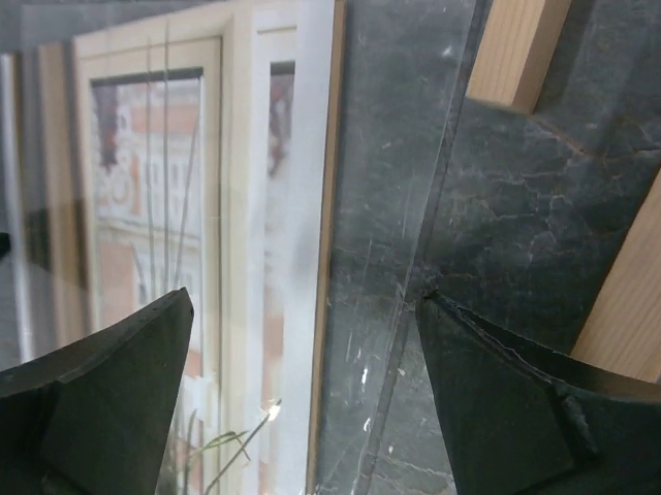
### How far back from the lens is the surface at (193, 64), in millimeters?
198 millimeters, roughly.

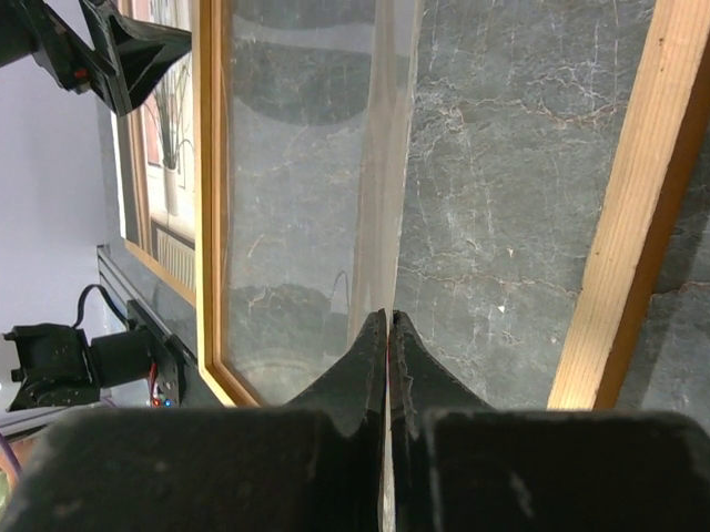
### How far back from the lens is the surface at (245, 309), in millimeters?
392 millimeters, roughly.

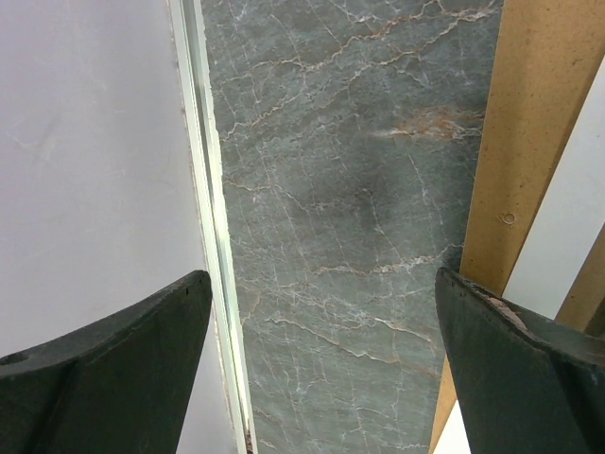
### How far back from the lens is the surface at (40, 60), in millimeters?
209 millimeters, roughly.

